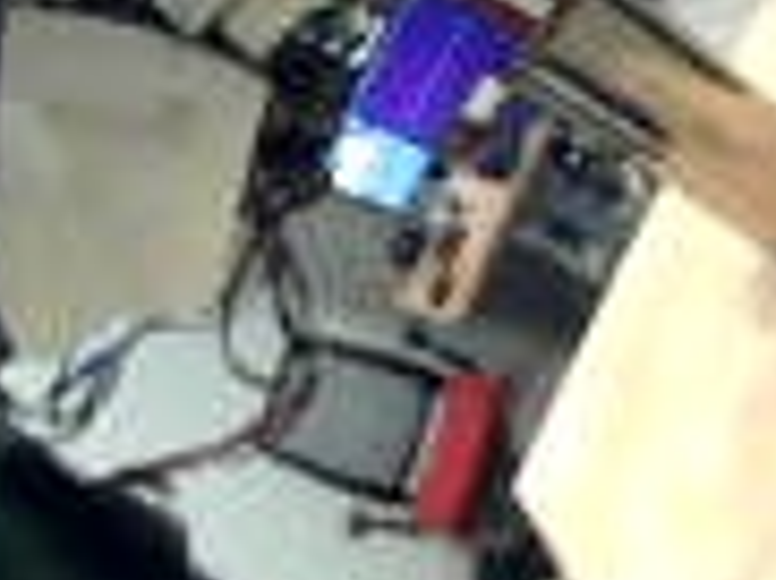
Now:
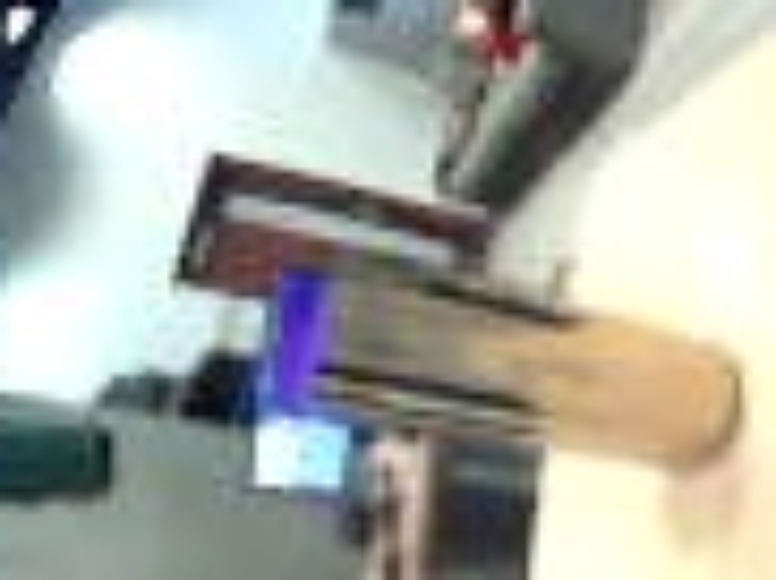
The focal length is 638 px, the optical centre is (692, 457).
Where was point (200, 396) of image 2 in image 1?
[283, 84]
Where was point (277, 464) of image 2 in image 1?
[348, 169]
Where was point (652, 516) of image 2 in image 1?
[743, 288]
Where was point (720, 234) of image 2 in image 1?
out of view
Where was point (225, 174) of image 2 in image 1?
out of view
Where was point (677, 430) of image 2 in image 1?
out of view
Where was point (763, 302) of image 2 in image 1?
out of view
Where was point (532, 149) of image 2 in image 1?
out of view
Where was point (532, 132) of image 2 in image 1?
out of view
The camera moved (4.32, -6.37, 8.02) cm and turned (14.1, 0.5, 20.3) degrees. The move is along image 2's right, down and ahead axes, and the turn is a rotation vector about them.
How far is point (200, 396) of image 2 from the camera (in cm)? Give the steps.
Match in image 1: (283, 84)
Lens distortion: too large to triangulate
Depth by eye ≈ 274.5 cm
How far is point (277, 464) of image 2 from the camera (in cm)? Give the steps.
Match in image 1: (348, 169)
Lens distortion: too large to triangulate
Depth by eye ≈ 185.5 cm
